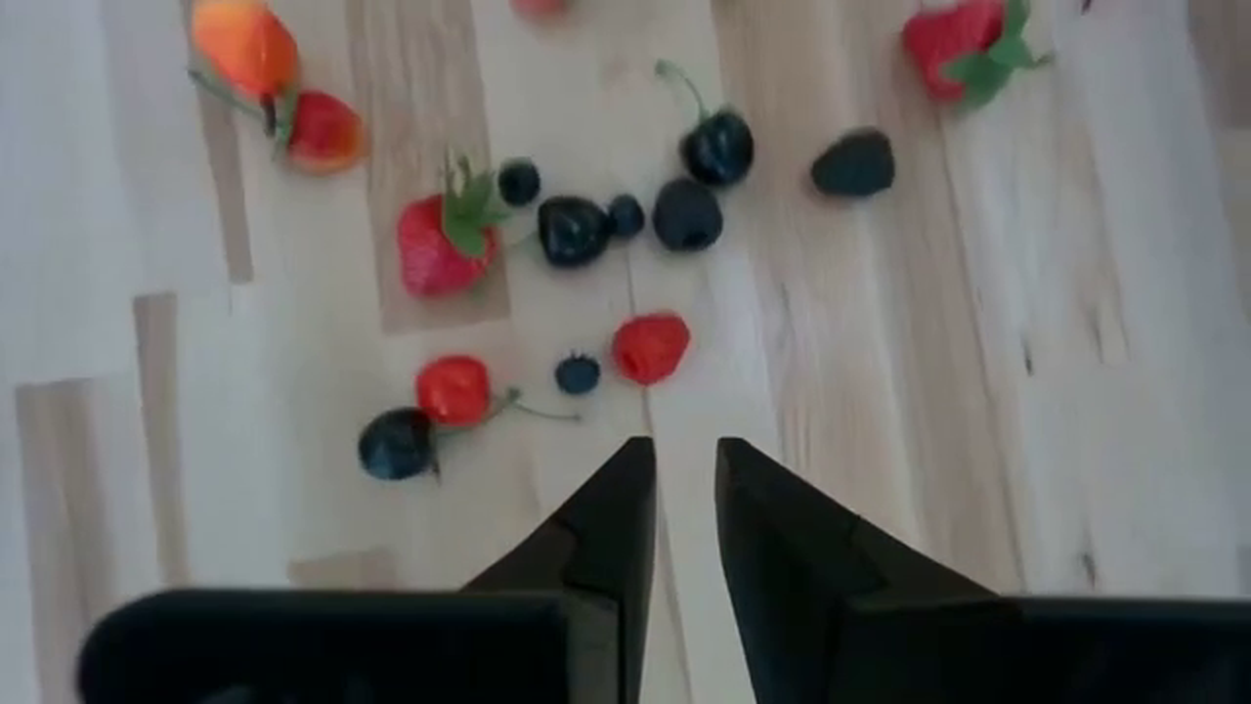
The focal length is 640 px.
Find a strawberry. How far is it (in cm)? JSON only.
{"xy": [444, 231], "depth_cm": 19.2}
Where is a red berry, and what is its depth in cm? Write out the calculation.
Pixel: (653, 335)
Edges: (612, 349), (685, 349)
Span in the image = 685 − 612 = 73 px
Real span ≈ 2.4 cm
Distance = focal length × real span / span in the image = 640 × 2.4 / 73 = 21.0 cm
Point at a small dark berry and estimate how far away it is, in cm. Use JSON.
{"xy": [518, 175], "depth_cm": 21.8}
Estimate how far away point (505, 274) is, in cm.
22.4
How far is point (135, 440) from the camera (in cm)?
21.9
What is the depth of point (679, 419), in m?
0.222
